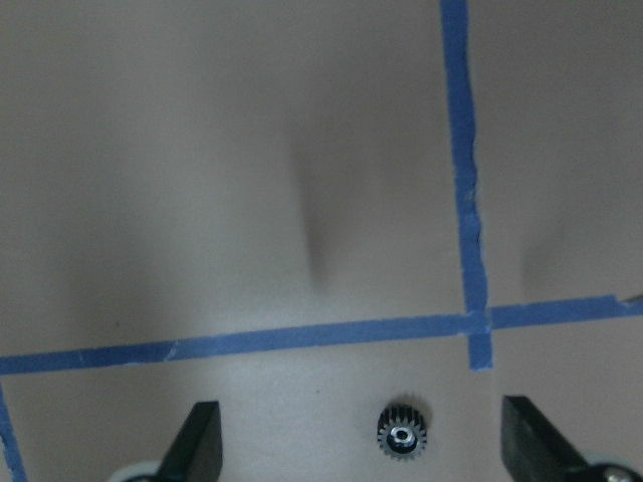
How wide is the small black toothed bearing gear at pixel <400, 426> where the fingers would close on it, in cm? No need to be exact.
The breadth of the small black toothed bearing gear at pixel <400, 426> is about 2 centimetres.

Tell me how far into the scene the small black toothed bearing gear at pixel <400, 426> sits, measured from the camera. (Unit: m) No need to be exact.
Looking through the camera, the small black toothed bearing gear at pixel <400, 426> is about 0.21 metres away.

